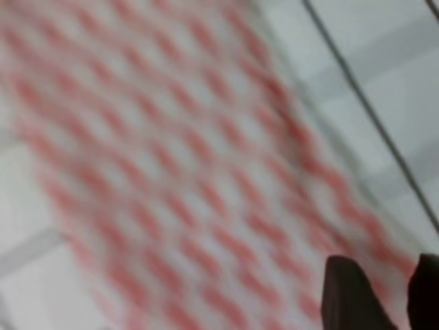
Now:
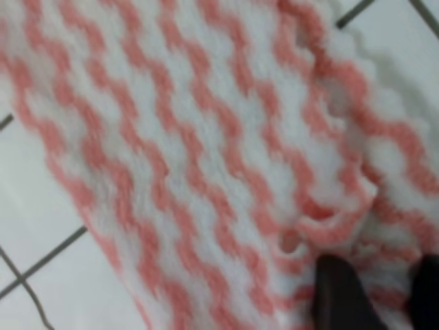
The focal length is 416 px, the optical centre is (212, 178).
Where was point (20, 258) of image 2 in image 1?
out of view
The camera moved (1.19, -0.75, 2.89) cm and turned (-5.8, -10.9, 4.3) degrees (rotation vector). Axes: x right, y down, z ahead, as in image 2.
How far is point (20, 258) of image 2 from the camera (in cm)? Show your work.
Same point in image 1: out of view, so can't triangulate
Depth by eye: about 14.9 cm
